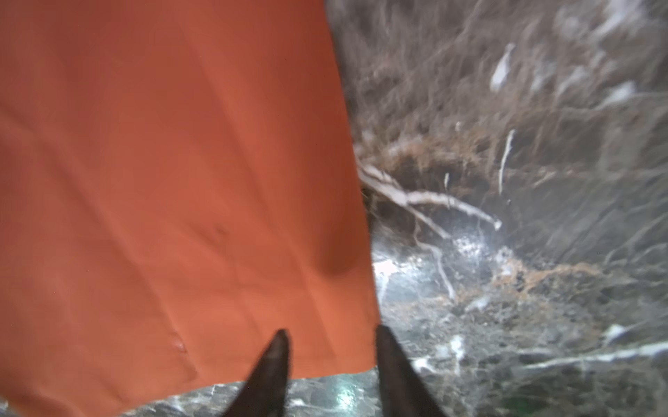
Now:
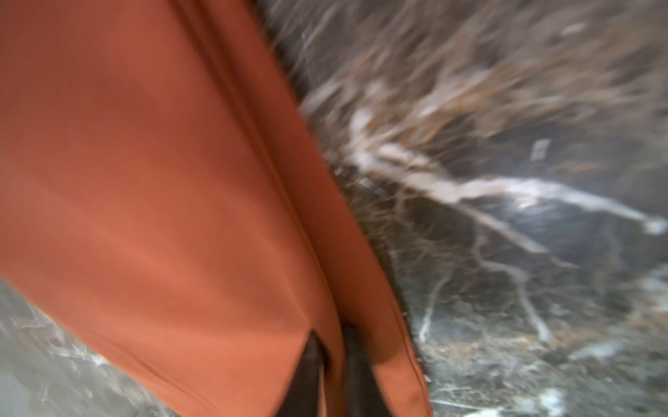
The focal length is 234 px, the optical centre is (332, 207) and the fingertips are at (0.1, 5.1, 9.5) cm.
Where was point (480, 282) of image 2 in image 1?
[417, 257]
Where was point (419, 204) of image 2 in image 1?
[385, 204]
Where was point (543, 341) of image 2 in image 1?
[451, 298]
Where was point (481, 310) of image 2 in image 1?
[417, 277]
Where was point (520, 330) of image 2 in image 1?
[438, 291]
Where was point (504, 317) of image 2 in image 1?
[429, 281]
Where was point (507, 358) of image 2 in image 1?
[432, 313]
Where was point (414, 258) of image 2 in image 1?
[379, 239]
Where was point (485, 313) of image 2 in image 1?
[419, 279]
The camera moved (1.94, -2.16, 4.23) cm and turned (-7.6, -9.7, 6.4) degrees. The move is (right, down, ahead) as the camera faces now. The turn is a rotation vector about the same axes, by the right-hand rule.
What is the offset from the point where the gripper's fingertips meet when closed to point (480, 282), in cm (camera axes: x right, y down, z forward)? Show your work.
Match in image 1: (417, 257)
Lens distortion: small
With the camera's turn undone = (417, 257) rotated by (7.6, 9.7, -6.4) degrees = (467, 215)
Disparity in y = 215 - 282 = -67 px
Pixels from centre = 215 - 207 = 8 px
Depth = (focal length * move down - pixels from centre * move ahead) / disparity = (234 * (-2.16) - 8 * 4.23) / (-67) = (-505.44 - 33.84) / (-67) = -539.28 / (-67) = 8.0 cm
Right of the camera ≈ 5.1 cm
Down from the camera ≈ 2.4 cm
From the fingertips = (right, down, depth) - fingertips = (5.1, 2.4, 8.0) - (0.1, 5.1, 9.5) = (5.0, -2.7, -1.5) cm
Between the fingers? no
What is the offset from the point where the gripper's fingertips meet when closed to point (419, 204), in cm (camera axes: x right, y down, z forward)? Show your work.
Match in image 1: (385, 204)
Lens distortion: small
With the camera's turn undone = (385, 204) rotated by (7.6, 9.7, -6.4) degrees = (427, 163)
Disparity in y = 163 - 204 = -41 px
Pixels from centre = 163 - 207 = -44 px
Depth = (focal length * move down - pixels from centre * move ahead) / disparity = (234 * (-2.16) - (-44) * 4.23) / (-41) = (-505.44 - (-186.12)) / (-41) = -319.32 / (-41) = 7.8 cm
Right of the camera = (x - centre x) * depth / focal length = (419 - 332) * 7.8 / 234 = 2.9 cm
Down from the camera = (y - centre y) * depth / focal length = (204 - 207) * 7.8 / 234 = -0.1 cm
From the fingertips = (right, down, depth) - fingertips = (2.9, -0.1, 7.8) - (0.1, 5.1, 9.5) = (2.8, -5.2, -1.7) cm
Between the fingers? no
